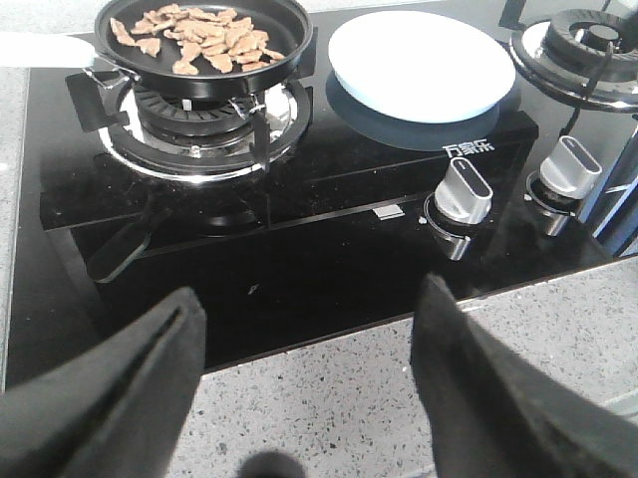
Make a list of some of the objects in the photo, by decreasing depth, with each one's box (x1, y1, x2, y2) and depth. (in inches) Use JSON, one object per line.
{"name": "white plate", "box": [329, 11, 515, 123], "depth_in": 20.2}
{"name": "brown food piece", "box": [227, 17, 254, 30], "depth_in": 16.6}
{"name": "black frying pan", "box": [95, 0, 312, 100], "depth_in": 16.3}
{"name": "brown food piece", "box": [131, 19, 155, 35], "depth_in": 16.2}
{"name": "brown food piece", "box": [225, 28, 248, 48], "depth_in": 15.4}
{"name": "brown food piece", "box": [137, 38, 161, 58], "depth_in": 15.4}
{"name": "brown food piece", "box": [228, 34, 258, 56], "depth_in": 15.3}
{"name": "brown food piece", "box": [200, 36, 225, 49], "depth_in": 15.3}
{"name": "brown food piece", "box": [110, 18, 136, 46], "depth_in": 15.3}
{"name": "brown food piece", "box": [202, 43, 227, 57], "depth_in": 15.2}
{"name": "brown food piece", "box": [181, 42, 202, 63], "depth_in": 15.2}
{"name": "brown food piece", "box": [234, 50, 262, 65], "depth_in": 15.0}
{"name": "brown food piece", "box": [206, 54, 233, 73], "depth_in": 15.0}
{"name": "brown food piece", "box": [172, 60, 199, 75], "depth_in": 14.8}
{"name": "black gas stove", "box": [7, 9, 612, 385], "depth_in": 14.7}

